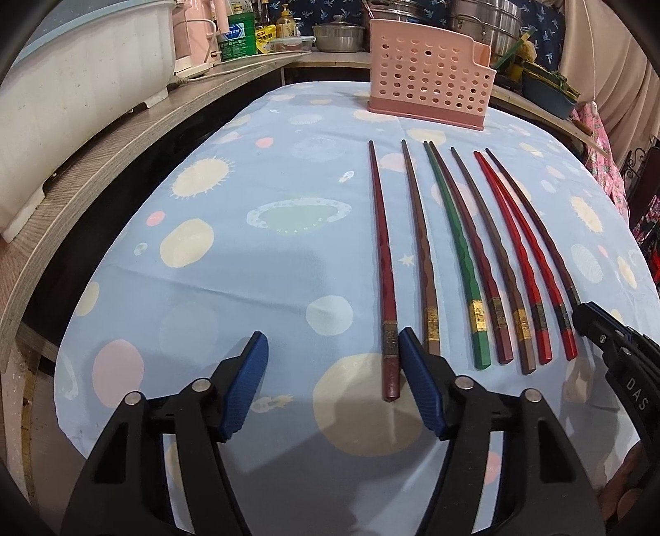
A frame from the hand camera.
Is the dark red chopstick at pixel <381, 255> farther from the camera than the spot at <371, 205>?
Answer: nope
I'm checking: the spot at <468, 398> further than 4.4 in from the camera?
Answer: nope
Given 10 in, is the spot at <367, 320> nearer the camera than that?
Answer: yep
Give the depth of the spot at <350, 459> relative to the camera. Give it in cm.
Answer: 8.9 cm
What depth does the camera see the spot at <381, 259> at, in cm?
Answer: 15.2 cm
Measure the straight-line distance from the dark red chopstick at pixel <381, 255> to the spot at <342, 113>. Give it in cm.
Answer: 25.3 cm
